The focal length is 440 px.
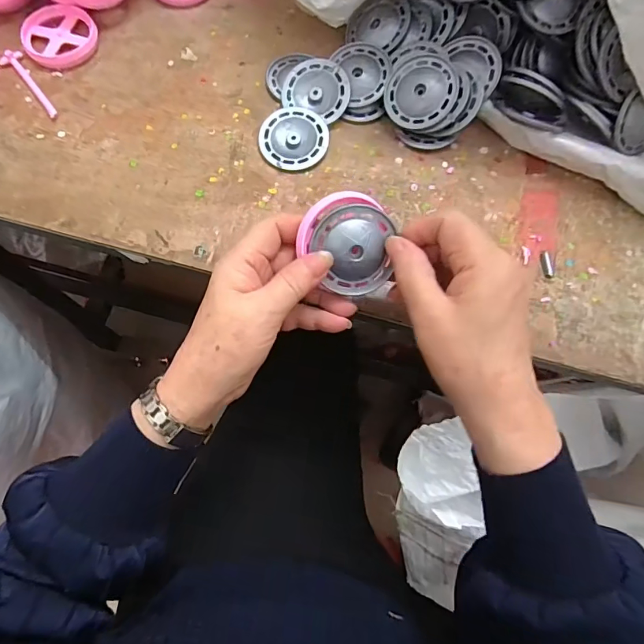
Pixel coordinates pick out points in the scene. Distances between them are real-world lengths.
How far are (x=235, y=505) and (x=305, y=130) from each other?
0.352 meters

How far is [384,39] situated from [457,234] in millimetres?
238

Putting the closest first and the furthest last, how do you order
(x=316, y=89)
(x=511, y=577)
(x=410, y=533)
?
(x=511, y=577) < (x=316, y=89) < (x=410, y=533)

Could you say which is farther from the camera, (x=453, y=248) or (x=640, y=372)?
(x=640, y=372)

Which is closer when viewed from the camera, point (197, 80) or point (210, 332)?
point (210, 332)

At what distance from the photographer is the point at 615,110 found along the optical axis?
0.360 meters

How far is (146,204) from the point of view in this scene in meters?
0.348

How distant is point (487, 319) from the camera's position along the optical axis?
0.795 feet

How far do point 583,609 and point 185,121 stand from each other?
42.8 cm

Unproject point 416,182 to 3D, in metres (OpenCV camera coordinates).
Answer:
(0.077, -0.117, 0.376)

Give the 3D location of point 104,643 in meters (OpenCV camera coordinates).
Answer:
(-0.123, 0.182, 0.242)

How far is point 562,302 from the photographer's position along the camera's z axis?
1.166 feet

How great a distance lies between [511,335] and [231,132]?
11.03 inches

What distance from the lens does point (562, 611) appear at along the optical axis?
0.240m

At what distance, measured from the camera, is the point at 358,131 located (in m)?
0.387

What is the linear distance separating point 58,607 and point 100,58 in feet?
1.427

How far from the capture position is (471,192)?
37.8 centimetres

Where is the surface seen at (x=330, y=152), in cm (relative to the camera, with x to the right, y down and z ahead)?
(0.5, -14.5, 37.7)

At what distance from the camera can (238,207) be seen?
354 mm

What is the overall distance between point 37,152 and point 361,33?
0.990ft

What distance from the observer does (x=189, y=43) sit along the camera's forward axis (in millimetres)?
401

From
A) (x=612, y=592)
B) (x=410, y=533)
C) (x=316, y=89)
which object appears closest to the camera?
(x=612, y=592)
